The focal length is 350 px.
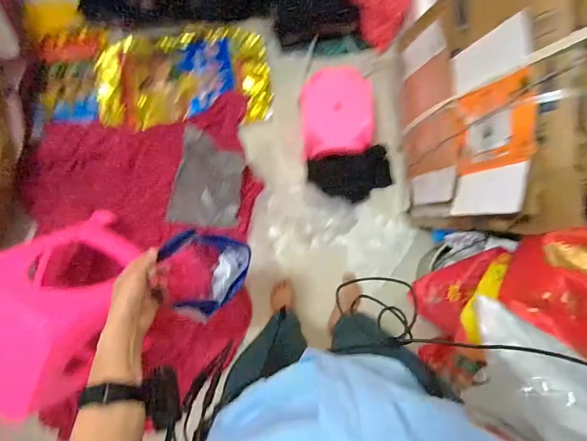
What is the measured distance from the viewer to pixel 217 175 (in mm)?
1211

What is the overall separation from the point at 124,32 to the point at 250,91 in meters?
0.518

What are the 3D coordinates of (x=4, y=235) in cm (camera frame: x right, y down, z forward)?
(-98.5, 5.1, 117.8)

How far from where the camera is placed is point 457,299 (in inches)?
34.38

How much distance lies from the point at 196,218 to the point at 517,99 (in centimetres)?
98.0

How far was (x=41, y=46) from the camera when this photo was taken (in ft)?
4.054

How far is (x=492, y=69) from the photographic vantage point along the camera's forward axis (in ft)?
2.581

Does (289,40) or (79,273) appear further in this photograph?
(289,40)

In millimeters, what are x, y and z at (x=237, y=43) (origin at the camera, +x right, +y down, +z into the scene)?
(-211, -667, 1302)

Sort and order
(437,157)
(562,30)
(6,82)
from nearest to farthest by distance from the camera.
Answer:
(562,30) < (437,157) < (6,82)

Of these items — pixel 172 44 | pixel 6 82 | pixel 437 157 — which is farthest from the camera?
pixel 172 44

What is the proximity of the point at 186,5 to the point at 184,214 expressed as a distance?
2.590ft

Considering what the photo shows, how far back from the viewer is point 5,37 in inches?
43.08

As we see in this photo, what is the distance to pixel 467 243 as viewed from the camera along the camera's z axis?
3.217ft

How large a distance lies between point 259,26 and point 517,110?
1000mm

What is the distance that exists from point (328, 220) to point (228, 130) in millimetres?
485

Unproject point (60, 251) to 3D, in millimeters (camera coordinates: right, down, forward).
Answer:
(-743, 99, 1100)

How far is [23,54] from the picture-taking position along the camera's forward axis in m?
1.152

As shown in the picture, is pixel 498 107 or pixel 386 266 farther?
pixel 386 266

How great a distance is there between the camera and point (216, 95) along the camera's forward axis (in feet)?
4.317

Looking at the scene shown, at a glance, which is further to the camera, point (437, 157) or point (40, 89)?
point (40, 89)

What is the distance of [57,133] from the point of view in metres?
1.253

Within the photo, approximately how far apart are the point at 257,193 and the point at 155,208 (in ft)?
1.297
